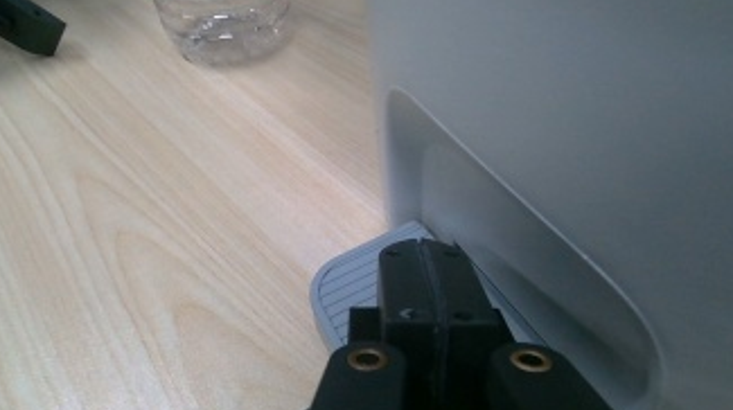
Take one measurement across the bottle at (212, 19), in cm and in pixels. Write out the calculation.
True size ≈ 5.8 cm
Endpoints: (161, 19), (285, 19)
Size in the image = 285 - 161 = 124 px
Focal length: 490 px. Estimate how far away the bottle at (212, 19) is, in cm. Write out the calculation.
Depth = focal length · true size / size in the image = 490 · 5.8 / 124 = 22.9 cm
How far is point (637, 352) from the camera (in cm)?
6.6
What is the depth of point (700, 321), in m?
0.055
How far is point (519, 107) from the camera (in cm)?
6.6
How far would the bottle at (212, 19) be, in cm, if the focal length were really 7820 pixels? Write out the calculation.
Depth = focal length · true size / size in the image = 7820 · 5.8 / 124 = 365.8 cm
